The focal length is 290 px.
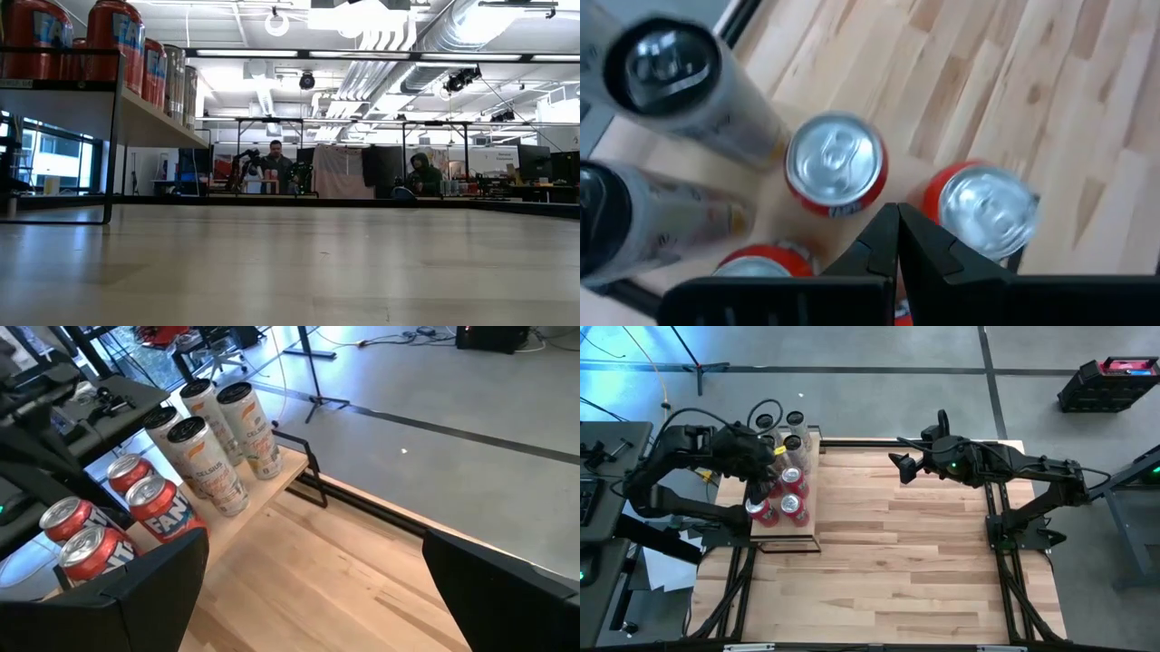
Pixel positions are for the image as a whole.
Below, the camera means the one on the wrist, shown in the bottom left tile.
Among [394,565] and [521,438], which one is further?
[521,438]

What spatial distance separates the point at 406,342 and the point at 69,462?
3.232 metres

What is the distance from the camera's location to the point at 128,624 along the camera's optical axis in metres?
0.062

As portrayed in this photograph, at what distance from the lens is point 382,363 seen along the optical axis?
2739mm

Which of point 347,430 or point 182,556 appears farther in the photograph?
point 347,430

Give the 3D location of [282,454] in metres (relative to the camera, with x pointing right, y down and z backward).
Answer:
(-0.024, -0.064, -0.543)

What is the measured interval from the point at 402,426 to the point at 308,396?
0.982 meters

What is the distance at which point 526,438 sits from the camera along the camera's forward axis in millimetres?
1691

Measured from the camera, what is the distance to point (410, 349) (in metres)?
2.767

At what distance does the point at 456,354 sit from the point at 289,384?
4.995 feet

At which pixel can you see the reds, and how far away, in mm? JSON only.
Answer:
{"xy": [156, 508], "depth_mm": 361}

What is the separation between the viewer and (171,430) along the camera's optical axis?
1.273 ft

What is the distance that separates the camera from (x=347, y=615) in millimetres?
464

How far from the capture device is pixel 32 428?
30.4 cm

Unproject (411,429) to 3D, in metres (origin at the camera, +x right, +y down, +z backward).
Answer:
(0.798, -0.412, -2.006)

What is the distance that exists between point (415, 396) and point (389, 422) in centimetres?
36.0

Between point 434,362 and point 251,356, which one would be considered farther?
point 251,356

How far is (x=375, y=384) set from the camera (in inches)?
99.26
